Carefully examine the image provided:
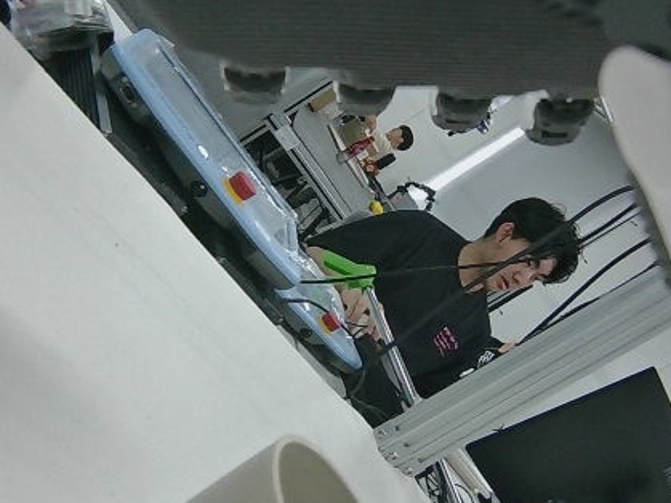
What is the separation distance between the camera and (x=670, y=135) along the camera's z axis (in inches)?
2.89

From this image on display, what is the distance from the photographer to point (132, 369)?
1.353 ft

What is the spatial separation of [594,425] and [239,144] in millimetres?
694

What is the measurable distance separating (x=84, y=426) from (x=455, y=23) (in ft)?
1.013

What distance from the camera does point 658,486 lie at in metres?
1.206

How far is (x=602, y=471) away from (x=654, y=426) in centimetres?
11.7

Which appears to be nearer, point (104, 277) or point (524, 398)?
point (104, 277)

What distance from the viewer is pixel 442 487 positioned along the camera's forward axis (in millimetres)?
903

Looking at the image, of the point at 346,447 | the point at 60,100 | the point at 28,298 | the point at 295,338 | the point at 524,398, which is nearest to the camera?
the point at 28,298

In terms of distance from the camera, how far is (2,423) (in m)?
0.299

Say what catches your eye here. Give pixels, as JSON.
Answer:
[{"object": "black shirt", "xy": [457, 287]}]

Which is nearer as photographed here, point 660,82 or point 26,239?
point 660,82

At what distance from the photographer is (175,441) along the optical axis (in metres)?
0.410

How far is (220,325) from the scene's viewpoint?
1.868 ft

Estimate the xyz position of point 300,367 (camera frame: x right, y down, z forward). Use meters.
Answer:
(-0.033, 0.109, 0.694)

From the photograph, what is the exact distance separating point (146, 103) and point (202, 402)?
1.142 ft

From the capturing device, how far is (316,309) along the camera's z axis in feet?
3.494

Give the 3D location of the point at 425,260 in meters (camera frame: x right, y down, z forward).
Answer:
(0.225, 0.022, 1.843)
